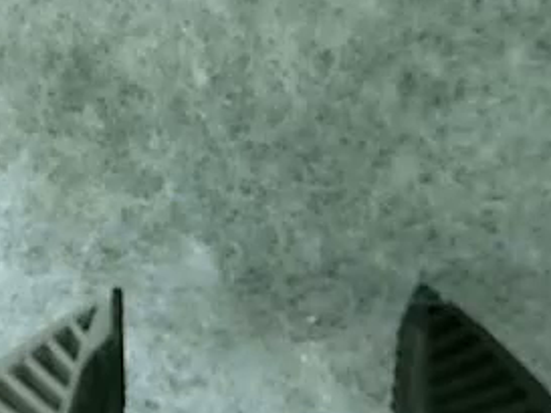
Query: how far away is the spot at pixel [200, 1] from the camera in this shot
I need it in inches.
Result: It's 4.1 in away.
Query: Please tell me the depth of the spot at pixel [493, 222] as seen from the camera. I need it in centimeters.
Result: The spot at pixel [493, 222] sits about 11.1 cm away.
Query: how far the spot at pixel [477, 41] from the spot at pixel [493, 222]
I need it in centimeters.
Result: I get 2.2 cm.
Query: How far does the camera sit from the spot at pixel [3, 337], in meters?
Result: It's about 0.117 m away.
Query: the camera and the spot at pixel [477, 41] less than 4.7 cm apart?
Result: nope
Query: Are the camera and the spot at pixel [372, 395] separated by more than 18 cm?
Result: nope
